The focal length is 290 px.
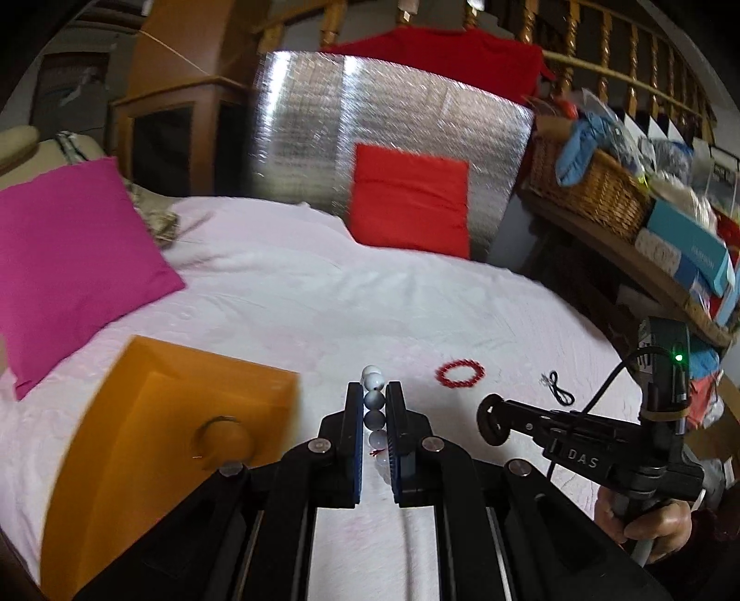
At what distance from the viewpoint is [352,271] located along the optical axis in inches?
22.73

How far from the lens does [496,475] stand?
6.3 centimetres

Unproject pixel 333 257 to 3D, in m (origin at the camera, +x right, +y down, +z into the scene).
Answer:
(-0.076, -0.129, 0.600)

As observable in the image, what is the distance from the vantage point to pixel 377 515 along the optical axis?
206mm

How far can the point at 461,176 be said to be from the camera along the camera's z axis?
885 millimetres

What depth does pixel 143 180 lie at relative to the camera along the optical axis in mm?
645

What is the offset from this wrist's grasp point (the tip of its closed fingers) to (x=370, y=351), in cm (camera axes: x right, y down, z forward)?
(0.2, 1.0, 25.0)

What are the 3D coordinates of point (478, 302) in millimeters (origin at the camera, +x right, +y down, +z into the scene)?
(227, -32, 559)

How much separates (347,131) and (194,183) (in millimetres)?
539

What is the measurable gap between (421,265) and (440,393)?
38.4cm

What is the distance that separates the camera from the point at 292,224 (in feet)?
1.971

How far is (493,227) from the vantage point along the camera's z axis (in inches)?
40.81

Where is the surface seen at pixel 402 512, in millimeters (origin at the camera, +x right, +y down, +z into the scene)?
(30, 176, 211)

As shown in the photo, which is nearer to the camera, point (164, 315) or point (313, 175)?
point (164, 315)

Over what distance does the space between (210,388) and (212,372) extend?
0.103 feet

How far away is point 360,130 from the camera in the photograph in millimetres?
823

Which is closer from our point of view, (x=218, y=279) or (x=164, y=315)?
(x=164, y=315)

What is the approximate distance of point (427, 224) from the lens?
2.718 ft

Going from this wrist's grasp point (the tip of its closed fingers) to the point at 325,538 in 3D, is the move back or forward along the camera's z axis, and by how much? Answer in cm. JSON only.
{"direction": "forward", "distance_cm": 5.1}

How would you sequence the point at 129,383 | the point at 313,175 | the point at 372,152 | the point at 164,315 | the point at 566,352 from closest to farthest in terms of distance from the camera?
the point at 129,383 → the point at 164,315 → the point at 566,352 → the point at 372,152 → the point at 313,175

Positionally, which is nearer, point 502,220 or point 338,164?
point 338,164

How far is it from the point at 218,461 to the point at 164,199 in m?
0.750

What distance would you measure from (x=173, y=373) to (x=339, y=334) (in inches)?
9.03

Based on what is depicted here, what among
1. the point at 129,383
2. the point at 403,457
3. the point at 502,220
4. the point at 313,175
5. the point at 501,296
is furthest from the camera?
the point at 502,220

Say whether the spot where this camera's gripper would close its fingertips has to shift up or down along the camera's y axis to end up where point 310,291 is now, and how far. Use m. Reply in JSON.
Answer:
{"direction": "up", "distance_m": 0.080}

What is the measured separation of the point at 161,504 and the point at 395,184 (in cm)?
93.6

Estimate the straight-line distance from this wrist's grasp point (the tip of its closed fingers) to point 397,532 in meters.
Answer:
0.167
